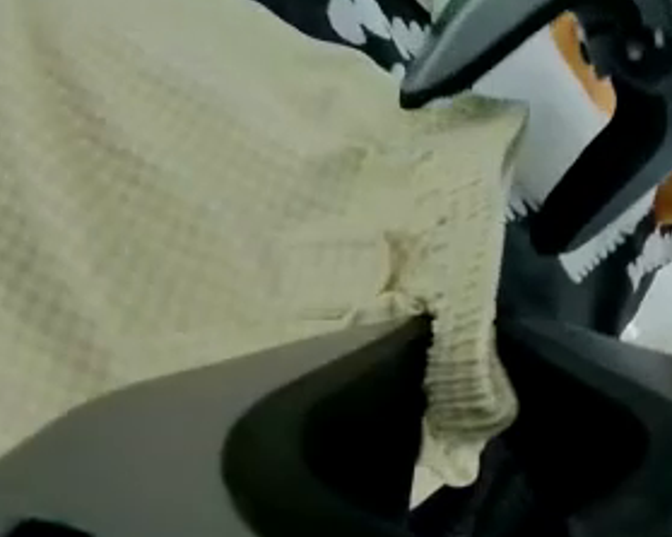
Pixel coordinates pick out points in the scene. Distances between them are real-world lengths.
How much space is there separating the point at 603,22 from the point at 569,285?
194 millimetres

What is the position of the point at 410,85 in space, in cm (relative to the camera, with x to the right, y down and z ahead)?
(2.3, -6.0, 10.9)

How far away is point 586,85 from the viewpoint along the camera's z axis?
21.5cm

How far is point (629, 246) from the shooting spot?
278 millimetres

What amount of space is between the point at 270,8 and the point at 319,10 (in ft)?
0.10

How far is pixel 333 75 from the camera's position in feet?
0.48

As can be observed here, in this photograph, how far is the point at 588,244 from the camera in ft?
0.84

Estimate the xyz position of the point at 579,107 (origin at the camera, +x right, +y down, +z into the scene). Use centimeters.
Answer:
(17.6, -11.2, 20.7)

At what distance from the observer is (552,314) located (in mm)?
216

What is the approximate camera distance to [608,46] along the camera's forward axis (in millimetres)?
93

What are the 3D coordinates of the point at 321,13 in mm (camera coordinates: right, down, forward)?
(-18, -148, 187)

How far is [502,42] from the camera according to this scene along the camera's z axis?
0.09m

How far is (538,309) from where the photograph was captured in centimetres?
21.0

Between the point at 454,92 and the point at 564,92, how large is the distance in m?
0.17

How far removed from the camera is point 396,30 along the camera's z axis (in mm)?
224
